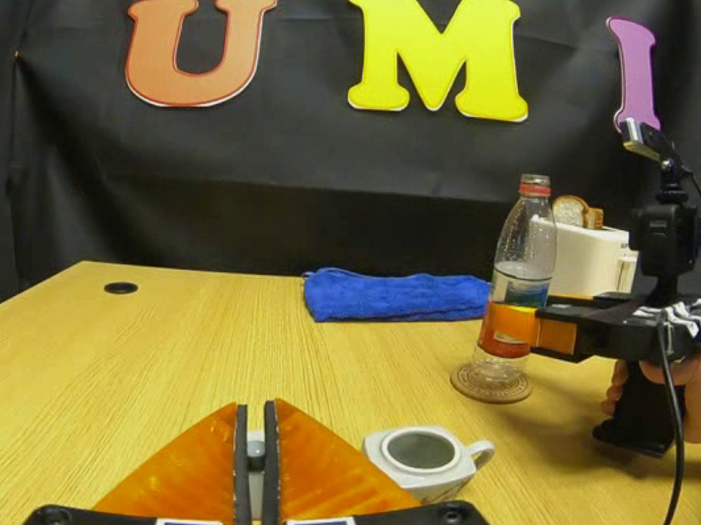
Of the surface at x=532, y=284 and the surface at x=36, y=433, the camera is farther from the surface at x=532, y=284.
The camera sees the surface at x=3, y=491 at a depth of 153 millimetres.
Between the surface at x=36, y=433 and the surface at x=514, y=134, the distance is 835 millimetres.
